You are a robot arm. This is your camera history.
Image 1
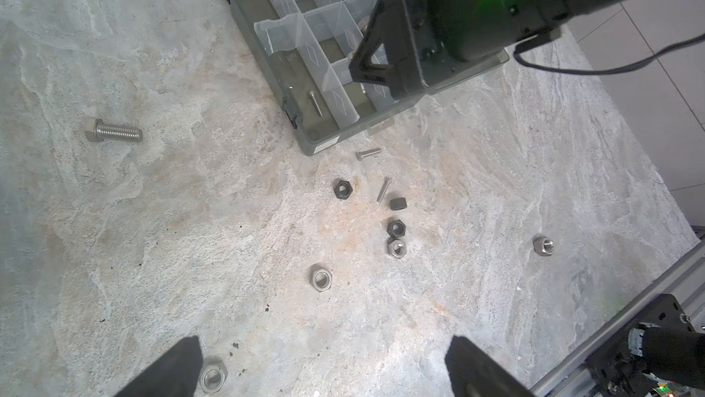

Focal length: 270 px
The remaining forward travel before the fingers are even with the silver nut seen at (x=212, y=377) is 0.105 metres.
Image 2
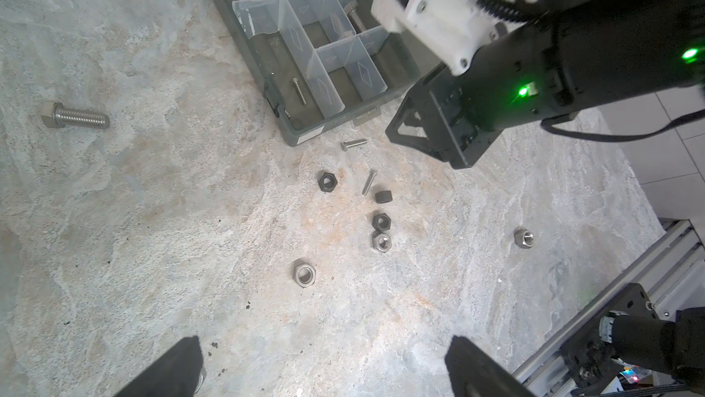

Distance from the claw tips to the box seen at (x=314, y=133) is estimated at 0.253 metres.
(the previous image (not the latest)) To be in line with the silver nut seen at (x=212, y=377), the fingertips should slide 0.113 metres to the left.
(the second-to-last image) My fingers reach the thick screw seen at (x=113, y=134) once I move 0.228 metres to the left, 0.015 metres up and 0.229 metres forward.
